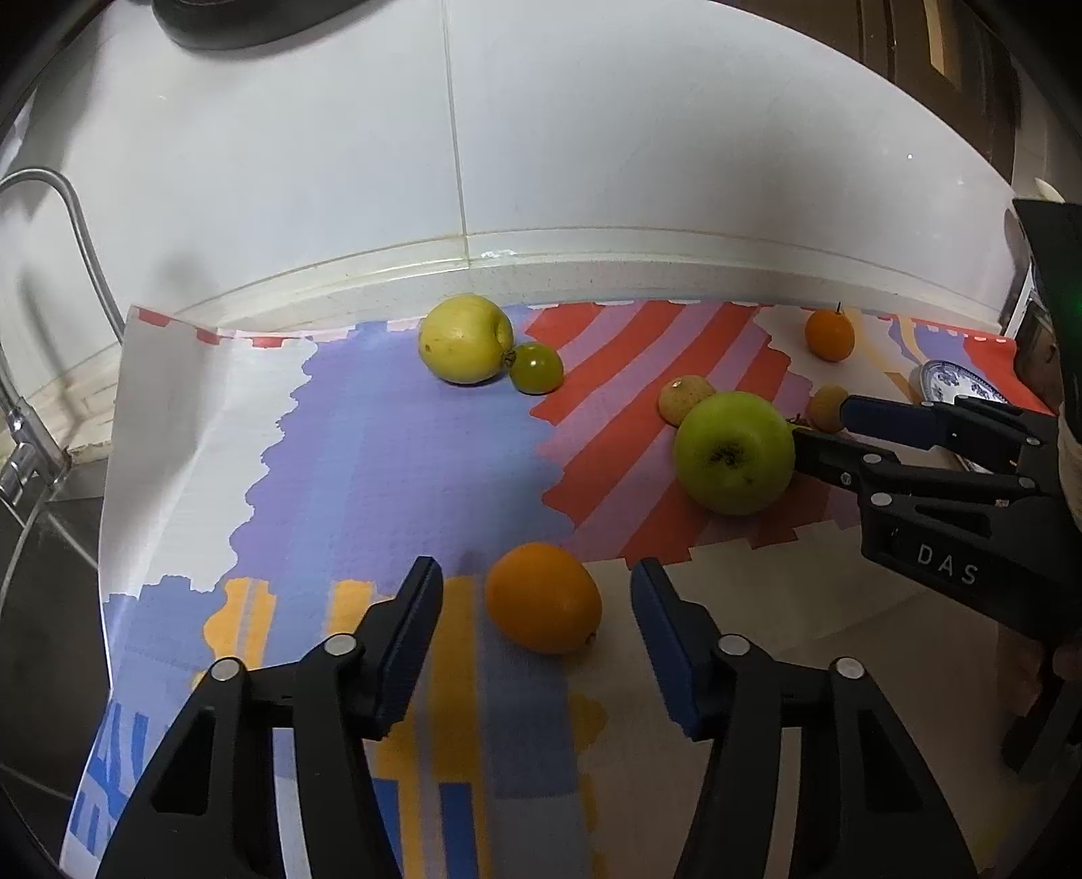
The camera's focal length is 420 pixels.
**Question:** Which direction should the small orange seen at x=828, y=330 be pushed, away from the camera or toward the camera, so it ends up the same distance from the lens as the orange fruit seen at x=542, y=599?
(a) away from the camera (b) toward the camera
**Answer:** (b)

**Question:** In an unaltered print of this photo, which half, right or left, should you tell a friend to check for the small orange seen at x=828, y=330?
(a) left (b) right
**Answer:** (b)

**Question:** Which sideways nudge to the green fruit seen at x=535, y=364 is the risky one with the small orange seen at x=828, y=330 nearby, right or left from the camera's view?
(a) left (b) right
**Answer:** (b)

